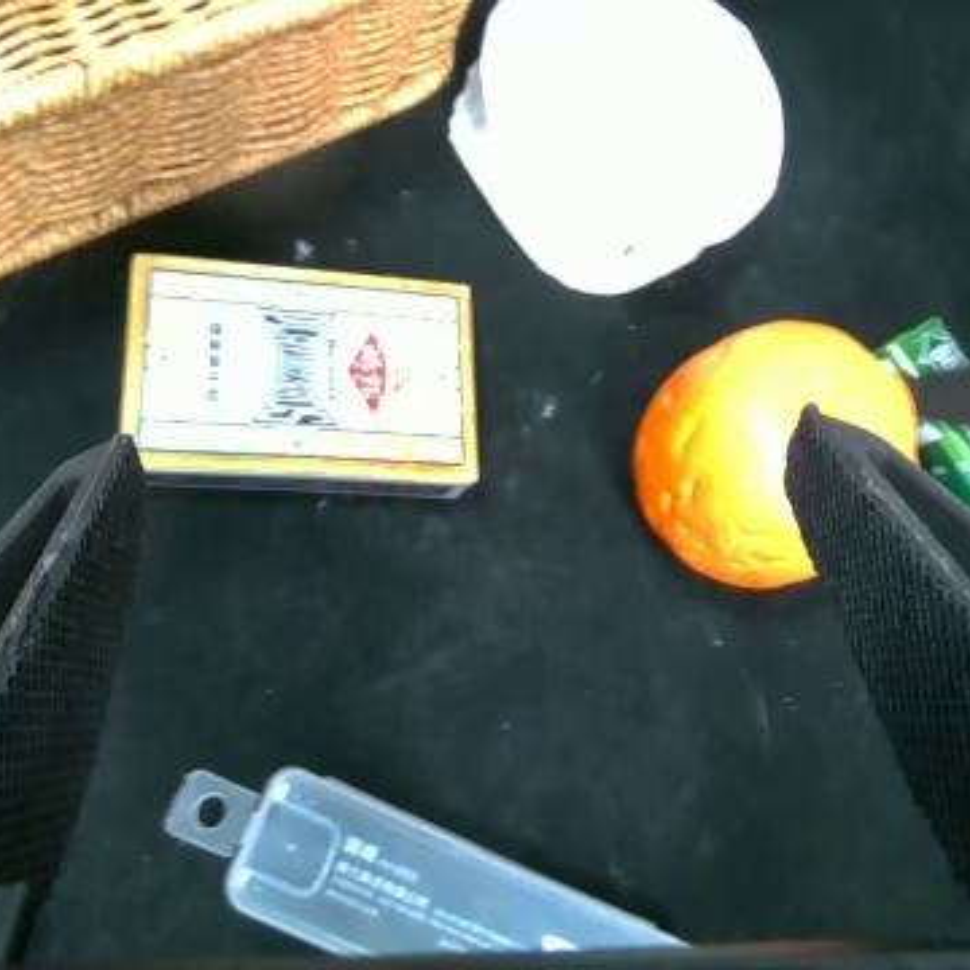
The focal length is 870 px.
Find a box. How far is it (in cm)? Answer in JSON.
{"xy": [300, 375], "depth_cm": 23.9}
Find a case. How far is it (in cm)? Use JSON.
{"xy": [413, 877], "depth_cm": 21.5}
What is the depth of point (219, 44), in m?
0.206
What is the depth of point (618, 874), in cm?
23.7
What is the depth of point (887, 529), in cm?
9.8
